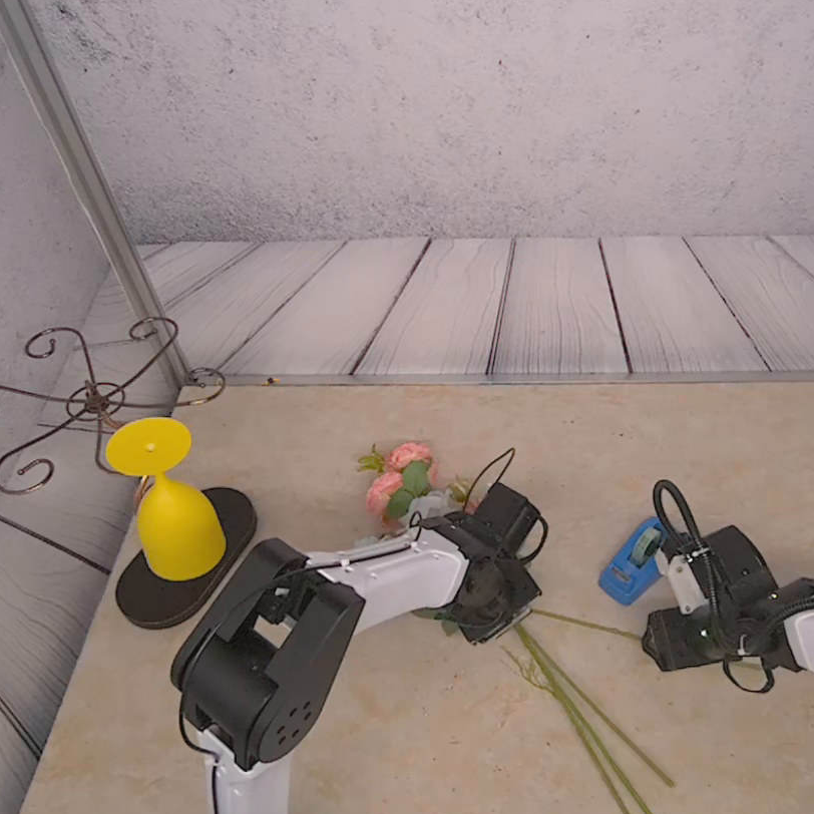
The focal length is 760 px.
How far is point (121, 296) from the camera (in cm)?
110.4
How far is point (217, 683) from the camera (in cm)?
50.7
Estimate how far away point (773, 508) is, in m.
1.070
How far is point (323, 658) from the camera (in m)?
0.509
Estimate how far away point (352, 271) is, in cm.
112.7
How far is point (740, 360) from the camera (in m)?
1.259
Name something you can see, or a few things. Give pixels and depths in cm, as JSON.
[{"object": "wrought iron scroll stand", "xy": [96, 400], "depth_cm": 77.4}, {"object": "yellow plastic goblet", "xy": [177, 530], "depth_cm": 77.0}]
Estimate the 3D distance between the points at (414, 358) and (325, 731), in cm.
60.0
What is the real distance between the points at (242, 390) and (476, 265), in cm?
44.3
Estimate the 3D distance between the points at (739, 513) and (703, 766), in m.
0.362
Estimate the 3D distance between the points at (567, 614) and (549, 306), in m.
0.475
